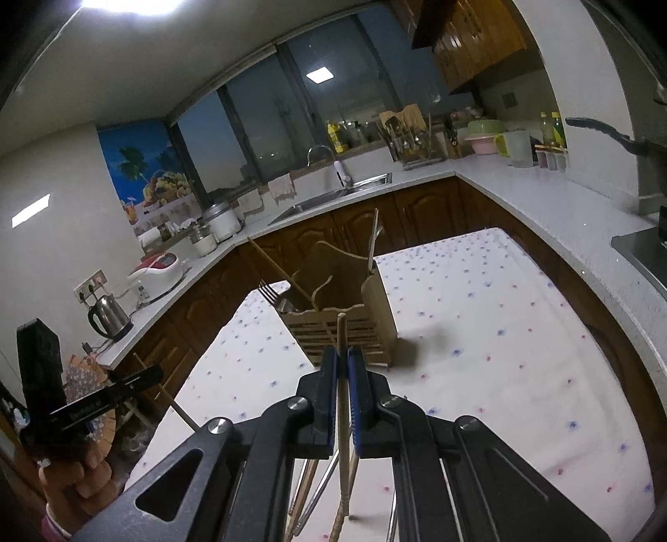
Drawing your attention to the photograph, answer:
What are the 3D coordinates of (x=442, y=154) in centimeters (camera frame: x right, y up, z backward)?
(70.9, 90.3, -148.9)

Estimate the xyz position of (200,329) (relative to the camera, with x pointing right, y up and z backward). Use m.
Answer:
(-0.753, -0.233, -1.237)

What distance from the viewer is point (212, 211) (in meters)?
1.763

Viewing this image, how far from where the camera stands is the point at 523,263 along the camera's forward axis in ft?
1.348

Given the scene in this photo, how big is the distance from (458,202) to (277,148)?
1.535m

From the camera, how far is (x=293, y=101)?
167.7cm

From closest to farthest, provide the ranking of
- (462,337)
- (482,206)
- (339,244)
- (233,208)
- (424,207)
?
(462,337), (482,206), (424,207), (339,244), (233,208)

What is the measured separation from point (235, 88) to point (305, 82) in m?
0.680

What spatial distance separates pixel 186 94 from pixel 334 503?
2.841 metres

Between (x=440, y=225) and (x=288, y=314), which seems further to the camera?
(x=440, y=225)

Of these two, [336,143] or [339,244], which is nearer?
[339,244]

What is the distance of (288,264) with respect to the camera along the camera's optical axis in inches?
63.90

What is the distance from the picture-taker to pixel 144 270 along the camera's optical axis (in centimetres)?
107.0

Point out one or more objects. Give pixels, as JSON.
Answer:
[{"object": "fork", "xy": [269, 292]}]

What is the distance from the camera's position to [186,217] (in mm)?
2015

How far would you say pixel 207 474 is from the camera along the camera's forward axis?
0.147ft

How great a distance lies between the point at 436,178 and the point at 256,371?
1.208m

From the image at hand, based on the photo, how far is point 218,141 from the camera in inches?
76.04
